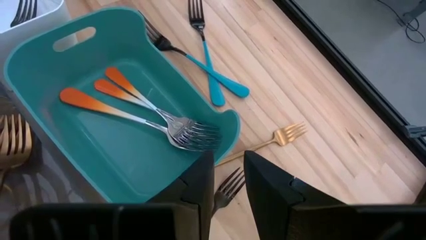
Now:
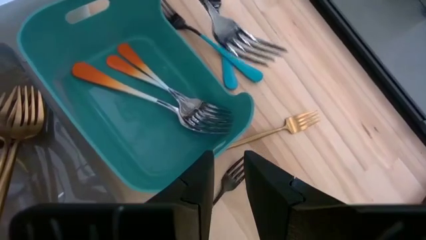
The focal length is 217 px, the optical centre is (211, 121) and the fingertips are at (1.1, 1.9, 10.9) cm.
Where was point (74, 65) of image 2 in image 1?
[62, 90]
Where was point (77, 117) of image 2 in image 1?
[65, 142]
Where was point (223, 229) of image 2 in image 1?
out of view
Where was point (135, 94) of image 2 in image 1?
[124, 116]
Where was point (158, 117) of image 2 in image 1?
[147, 138]
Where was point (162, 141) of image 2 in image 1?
[152, 162]
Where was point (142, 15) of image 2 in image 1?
[128, 39]
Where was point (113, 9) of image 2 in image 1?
[100, 36]
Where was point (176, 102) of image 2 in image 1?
[164, 122]
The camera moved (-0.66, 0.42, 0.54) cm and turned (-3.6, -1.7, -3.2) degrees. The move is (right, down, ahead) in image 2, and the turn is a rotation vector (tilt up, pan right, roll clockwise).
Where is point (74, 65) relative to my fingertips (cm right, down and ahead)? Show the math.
Same point in image 1: (62, 90)
Lens distortion: small
With the camera's turn undone = (62, 90) rotated by (3.6, 1.7, 3.2) degrees = (72, 69)
Parallax in y = 69 - 65 = 4 px, too small to triangulate
Depth ≈ 25.8 cm
Right of the camera ≈ -16.5 cm
Down from the camera ≈ -6.8 cm
From the fingertips = (right, down, depth) - fingertips = (-16.5, -6.8, 25.8) - (1.1, 1.9, 10.9) = (-17.6, -8.7, 14.9) cm
If I closed now, would that point be between the fingertips? no
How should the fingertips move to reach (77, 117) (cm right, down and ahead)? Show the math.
Same point in image 1: (65, 142)
Lens distortion: small
With the camera's turn undone = (65, 142) rotated by (3.6, 1.7, 3.2) degrees = (74, 120)
Parallax in x = 74 - 77 = -3 px, too small to triangulate
Depth ≈ 23.6 cm
Right of the camera = (x - centre x) × depth / focal length = (77 - 211) × 23.6 / 217 = -14.6 cm
Down from the camera = (y - centre y) × depth / focal length = (117 - 121) × 23.6 / 217 = -0.4 cm
From the fingertips = (right, down, depth) - fingertips = (-14.6, -0.4, 23.6) - (1.1, 1.9, 10.9) = (-15.7, -2.3, 12.7) cm
If I closed now, would that point be between the fingertips? no
